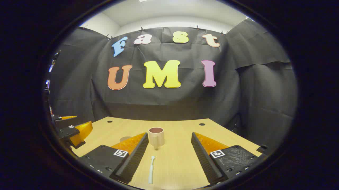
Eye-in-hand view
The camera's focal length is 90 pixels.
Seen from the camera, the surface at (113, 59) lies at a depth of 0.78 meters.
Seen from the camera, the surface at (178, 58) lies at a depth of 0.78 meters.
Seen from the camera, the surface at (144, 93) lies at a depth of 0.77 meters.
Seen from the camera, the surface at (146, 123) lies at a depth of 0.66 meters.
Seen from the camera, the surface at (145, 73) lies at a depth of 0.78 meters.
